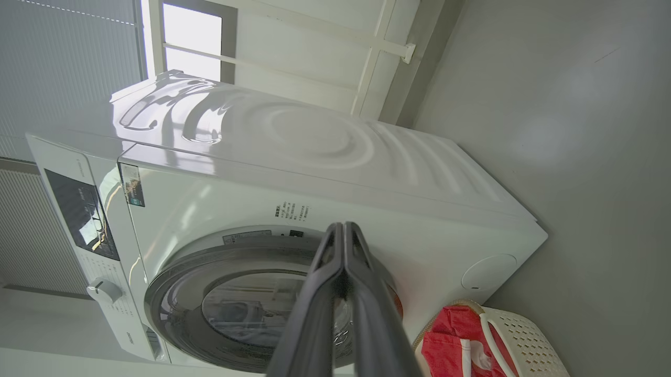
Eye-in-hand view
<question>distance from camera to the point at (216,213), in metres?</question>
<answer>0.386 m</answer>
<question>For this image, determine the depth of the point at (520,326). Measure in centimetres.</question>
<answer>42.6 cm</answer>
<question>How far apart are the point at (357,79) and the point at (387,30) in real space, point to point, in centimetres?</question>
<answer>24.3 cm</answer>
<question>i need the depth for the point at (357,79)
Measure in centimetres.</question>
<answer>120.7 cm</answer>
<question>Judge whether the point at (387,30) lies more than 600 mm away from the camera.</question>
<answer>Yes</answer>
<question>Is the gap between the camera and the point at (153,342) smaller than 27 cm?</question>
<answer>No</answer>
